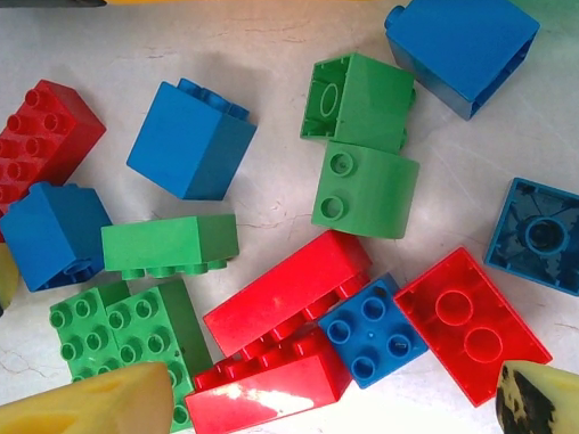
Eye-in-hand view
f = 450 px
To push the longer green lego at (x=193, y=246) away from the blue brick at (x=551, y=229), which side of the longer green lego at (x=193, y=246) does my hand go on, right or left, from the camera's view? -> right
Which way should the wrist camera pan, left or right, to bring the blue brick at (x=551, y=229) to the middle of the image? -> right
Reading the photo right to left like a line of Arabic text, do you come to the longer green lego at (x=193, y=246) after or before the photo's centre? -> after
